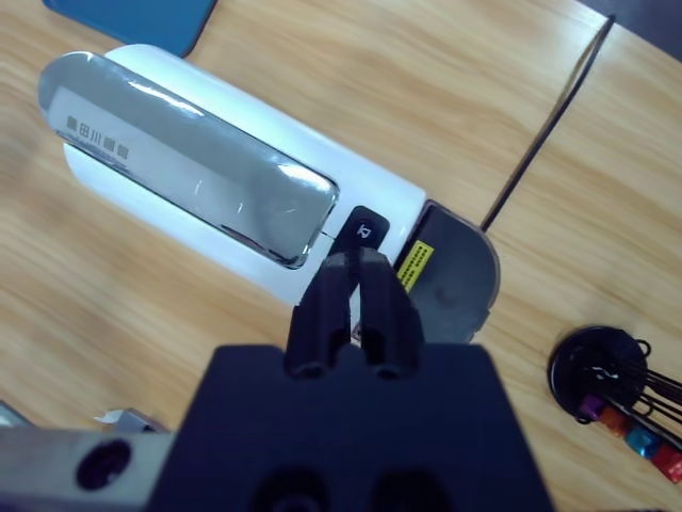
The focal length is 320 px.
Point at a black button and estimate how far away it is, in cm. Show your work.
Position in the image: (366, 228)
Opposite edges: (342, 227), (377, 247)
Size in the image = √((377 - 342)² + (247 - 227)²) = 40 px
Physical size ≈ 2.0 cm
Depth = focal length · physical size / size in the image = 320 · 2.0 / 40 = 16.0 cm
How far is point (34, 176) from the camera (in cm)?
39.6
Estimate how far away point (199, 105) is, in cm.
16.3
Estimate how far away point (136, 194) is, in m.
0.171
